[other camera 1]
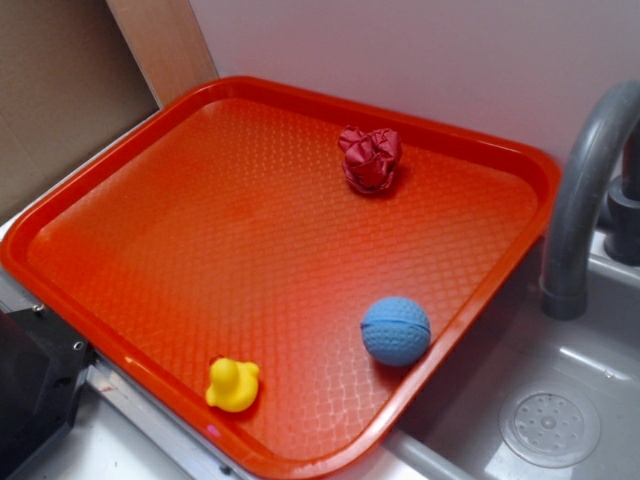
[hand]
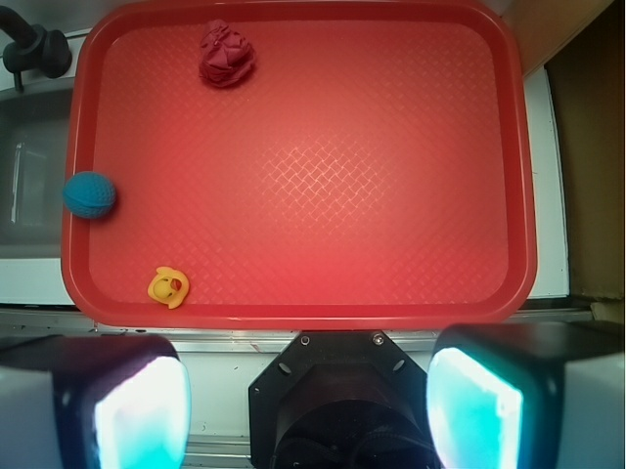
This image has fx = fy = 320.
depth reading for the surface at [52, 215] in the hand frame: 306mm
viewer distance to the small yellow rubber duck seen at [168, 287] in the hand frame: 263mm
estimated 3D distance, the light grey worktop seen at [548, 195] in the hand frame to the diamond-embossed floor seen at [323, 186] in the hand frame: 210mm
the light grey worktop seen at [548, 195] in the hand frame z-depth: 285mm
